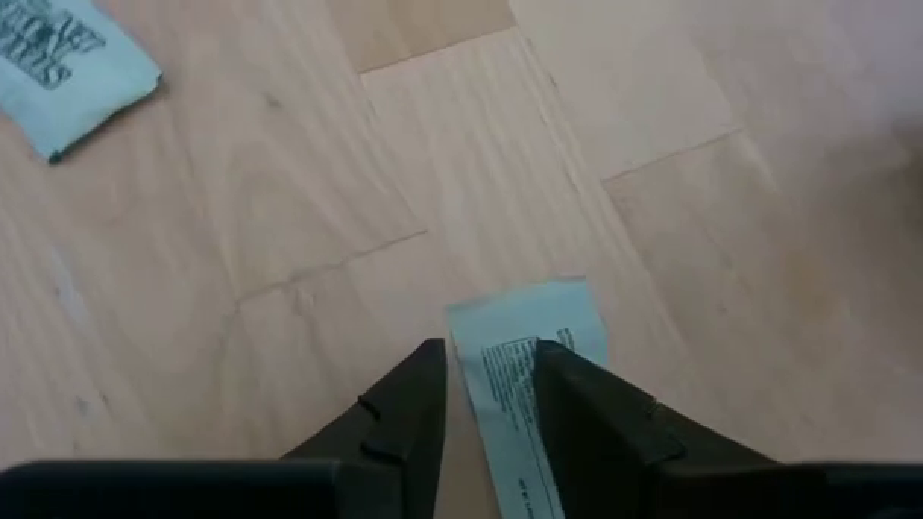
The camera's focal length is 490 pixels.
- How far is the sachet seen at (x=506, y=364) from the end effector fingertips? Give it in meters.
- 0.005 m.
